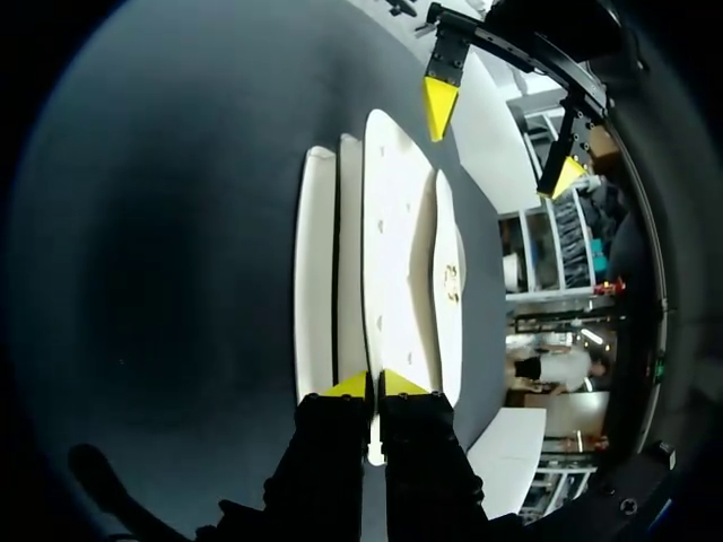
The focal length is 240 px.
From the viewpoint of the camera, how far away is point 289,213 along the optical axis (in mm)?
138

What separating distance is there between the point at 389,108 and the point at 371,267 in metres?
0.25

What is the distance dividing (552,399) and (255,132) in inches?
165.55

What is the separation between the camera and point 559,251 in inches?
74.62

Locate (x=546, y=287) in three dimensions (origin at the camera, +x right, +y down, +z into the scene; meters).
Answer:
(1.805, 0.078, 2.033)

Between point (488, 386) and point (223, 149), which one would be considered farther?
point (488, 386)

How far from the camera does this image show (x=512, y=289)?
7.071ft

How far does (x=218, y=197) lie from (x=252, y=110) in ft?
0.23

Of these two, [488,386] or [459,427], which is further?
[488,386]

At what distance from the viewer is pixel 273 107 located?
127 millimetres

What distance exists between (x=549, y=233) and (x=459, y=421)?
2.64m

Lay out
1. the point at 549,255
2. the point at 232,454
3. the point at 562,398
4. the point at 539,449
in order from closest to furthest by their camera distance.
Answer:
the point at 232,454
the point at 539,449
the point at 549,255
the point at 562,398

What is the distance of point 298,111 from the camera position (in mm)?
144

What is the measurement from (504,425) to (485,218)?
1.631 feet

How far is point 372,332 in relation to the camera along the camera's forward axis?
103mm

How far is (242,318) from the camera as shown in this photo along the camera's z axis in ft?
0.36

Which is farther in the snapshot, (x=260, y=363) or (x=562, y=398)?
(x=562, y=398)

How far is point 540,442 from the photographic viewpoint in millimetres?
310

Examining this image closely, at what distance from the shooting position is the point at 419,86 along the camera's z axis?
34.2 cm

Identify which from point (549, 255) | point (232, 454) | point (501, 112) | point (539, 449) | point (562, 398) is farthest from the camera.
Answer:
point (562, 398)

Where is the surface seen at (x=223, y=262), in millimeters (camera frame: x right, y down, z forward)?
(-77, -9, 105)

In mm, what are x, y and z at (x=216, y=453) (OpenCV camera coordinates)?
(-84, 93, 81)

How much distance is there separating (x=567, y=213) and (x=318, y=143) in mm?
2771
